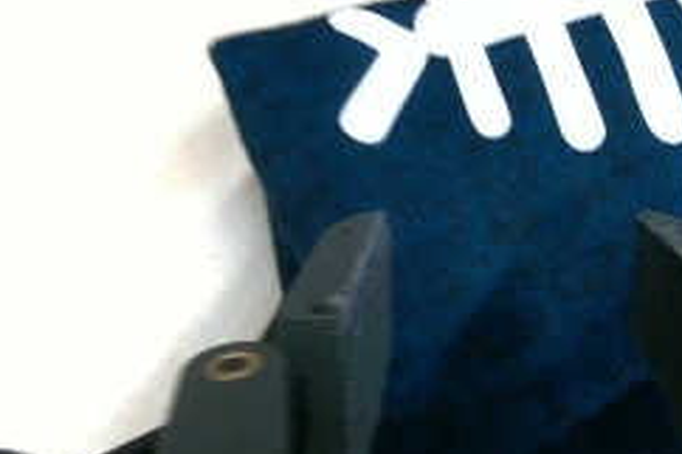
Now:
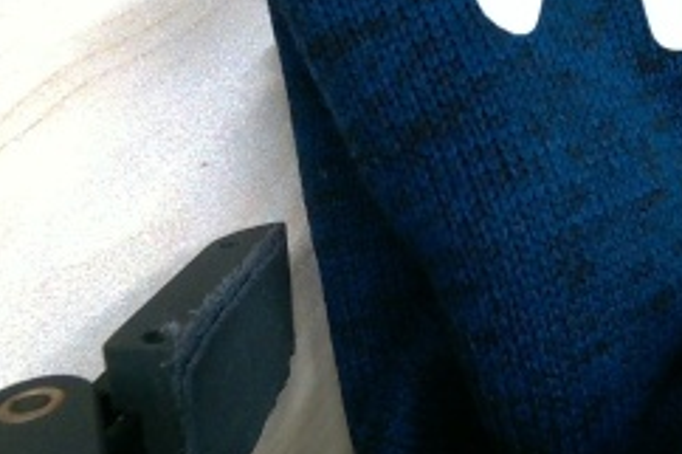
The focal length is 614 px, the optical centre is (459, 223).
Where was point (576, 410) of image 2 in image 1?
[464, 407]
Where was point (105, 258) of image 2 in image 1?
[150, 321]
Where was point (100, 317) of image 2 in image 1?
[145, 361]
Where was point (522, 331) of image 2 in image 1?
[423, 352]
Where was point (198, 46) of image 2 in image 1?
[213, 177]
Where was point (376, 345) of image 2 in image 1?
hidden
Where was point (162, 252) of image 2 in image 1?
[187, 316]
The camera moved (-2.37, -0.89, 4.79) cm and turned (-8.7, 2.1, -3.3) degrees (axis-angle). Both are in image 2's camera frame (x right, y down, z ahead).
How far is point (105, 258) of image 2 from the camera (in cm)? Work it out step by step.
Match in image 1: (150, 321)
Lens distortion: small
Without the rotation = (150, 321) rotated by (8.7, -2.1, 3.3) degrees = (122, 209)
Parallax in y = 209 - 258 = -49 px
Pixels from centre = 209 - 223 = -14 px
Depth = (focal length · move down - pixels from centre · move ahead) / parallax = (614 · (-0.89) - (-14) · 4.79) / (-49) = (-546.46 - (-67.06)) / (-49) = -479.4 / (-49) = 9.8 cm
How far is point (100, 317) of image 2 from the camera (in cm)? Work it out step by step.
Match in image 1: (145, 361)
Lens distortion: small
Without the rotation = (145, 361) rotated by (8.7, -2.1, 3.3) degrees = (118, 249)
Parallax in y = 249 - 317 = -68 px
Pixels from centre = 249 - 223 = 26 px
Depth = (focal length · move down - pixels from centre · move ahead) / parallax = (614 · (-0.89) - 26 · 4.79) / (-68) = (-546.46 - 124.54) / (-68) = -671 / (-68) = 9.9 cm
